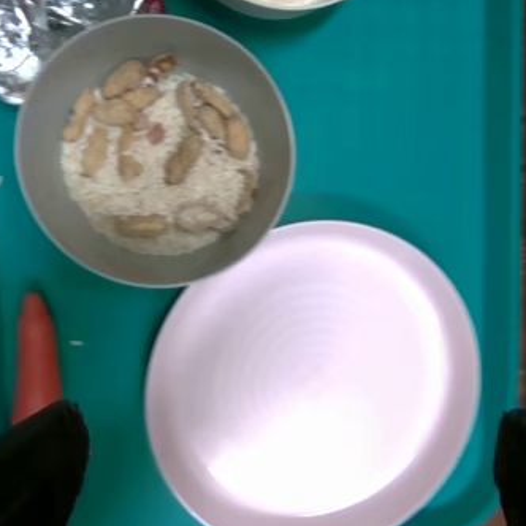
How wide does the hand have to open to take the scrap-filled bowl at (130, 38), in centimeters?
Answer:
roughly 11.9 centimeters
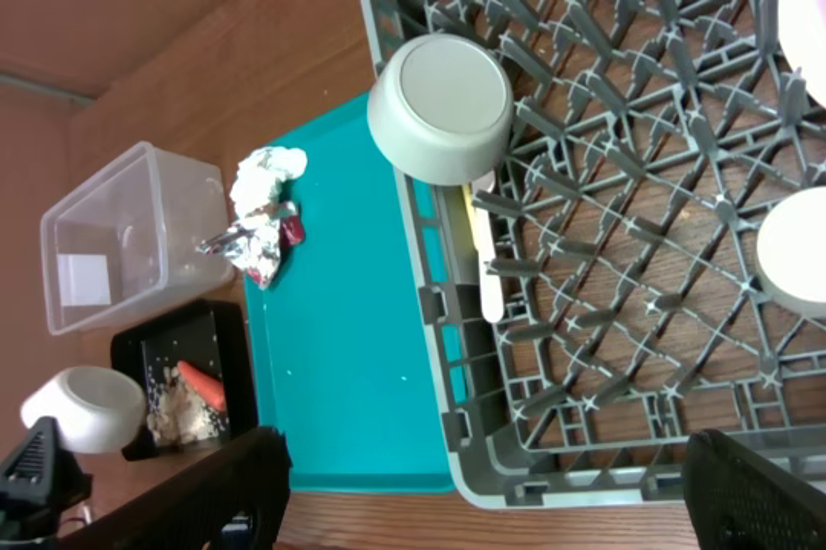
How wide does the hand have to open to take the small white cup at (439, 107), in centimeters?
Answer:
roughly 10.2 centimeters
